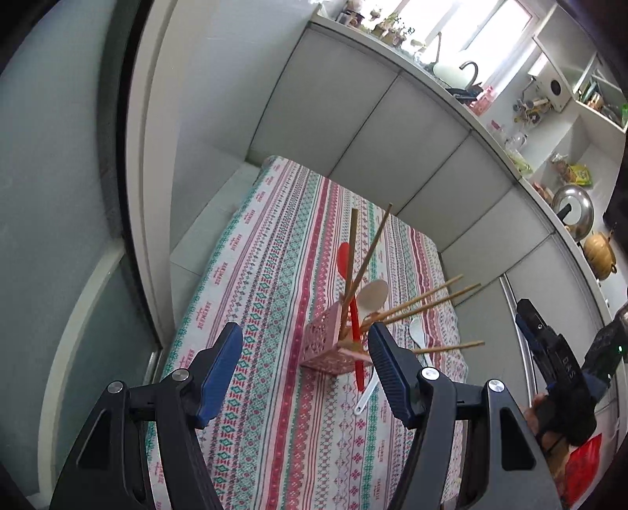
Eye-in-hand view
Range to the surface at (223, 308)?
12.6 inches.
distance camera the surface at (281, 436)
10.0 inches.
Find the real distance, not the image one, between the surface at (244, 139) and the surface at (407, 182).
30.0 inches.
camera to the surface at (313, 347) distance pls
12.1 inches.
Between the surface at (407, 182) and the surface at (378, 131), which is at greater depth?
The surface at (407, 182).
